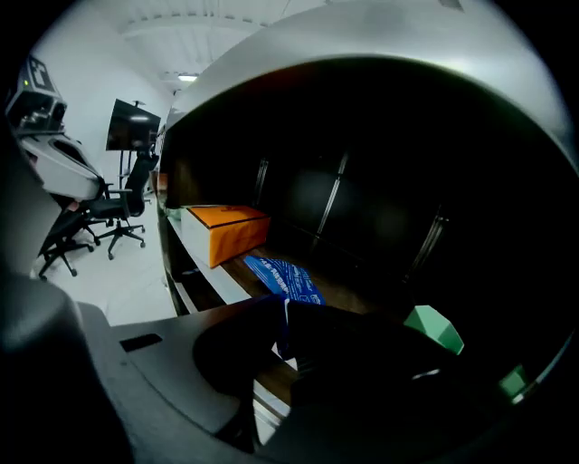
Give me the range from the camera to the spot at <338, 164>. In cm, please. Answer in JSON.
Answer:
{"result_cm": 44.4}
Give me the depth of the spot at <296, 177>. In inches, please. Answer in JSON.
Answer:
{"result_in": 21.5}
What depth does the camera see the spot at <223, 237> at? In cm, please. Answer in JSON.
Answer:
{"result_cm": 19.6}
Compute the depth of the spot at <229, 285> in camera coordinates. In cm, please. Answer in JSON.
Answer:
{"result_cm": 19.2}
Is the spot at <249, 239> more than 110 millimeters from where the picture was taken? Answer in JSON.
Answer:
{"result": true}
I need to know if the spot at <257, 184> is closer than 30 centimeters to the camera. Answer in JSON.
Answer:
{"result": false}
